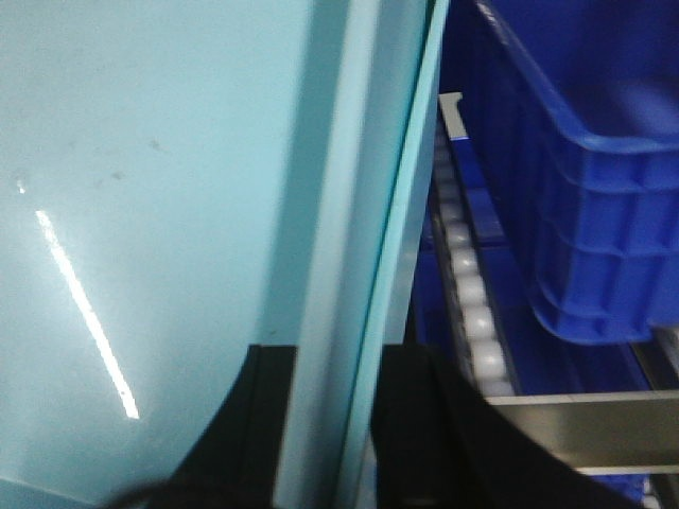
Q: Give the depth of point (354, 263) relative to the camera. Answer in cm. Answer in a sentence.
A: The depth of point (354, 263) is 11.2 centimetres.
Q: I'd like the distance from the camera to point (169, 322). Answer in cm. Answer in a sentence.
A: Measured from the camera, point (169, 322) is 21.3 centimetres away.
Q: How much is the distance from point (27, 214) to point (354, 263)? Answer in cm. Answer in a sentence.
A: The segment joining point (27, 214) and point (354, 263) has a length of 17.7 centimetres.
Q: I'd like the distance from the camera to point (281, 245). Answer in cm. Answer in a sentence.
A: The camera sees point (281, 245) at a depth of 21.1 centimetres.
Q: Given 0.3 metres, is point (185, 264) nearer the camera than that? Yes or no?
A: yes
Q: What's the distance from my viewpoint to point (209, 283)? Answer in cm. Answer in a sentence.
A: Point (209, 283) is at a depth of 21.1 centimetres.
